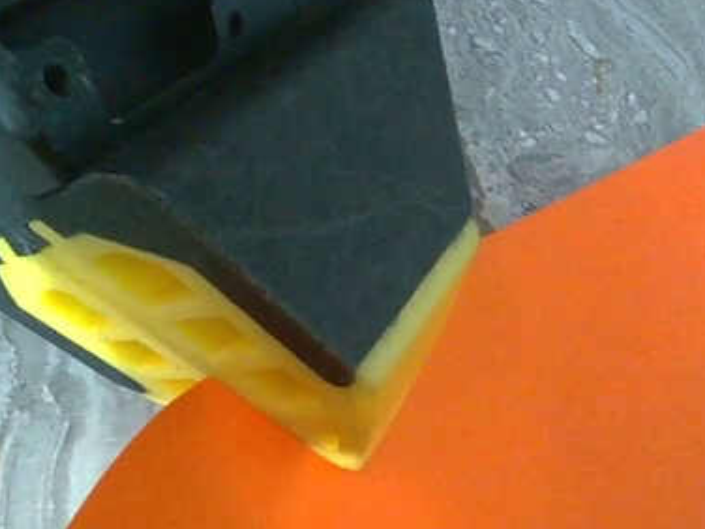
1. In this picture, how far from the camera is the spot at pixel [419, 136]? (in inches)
3.8 inches
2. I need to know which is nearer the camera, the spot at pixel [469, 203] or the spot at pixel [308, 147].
The spot at pixel [308, 147]
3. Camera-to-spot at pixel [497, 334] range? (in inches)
6.2 inches
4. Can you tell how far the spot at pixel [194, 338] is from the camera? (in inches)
3.5 inches
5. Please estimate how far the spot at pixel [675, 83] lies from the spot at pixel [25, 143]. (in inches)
7.7 inches
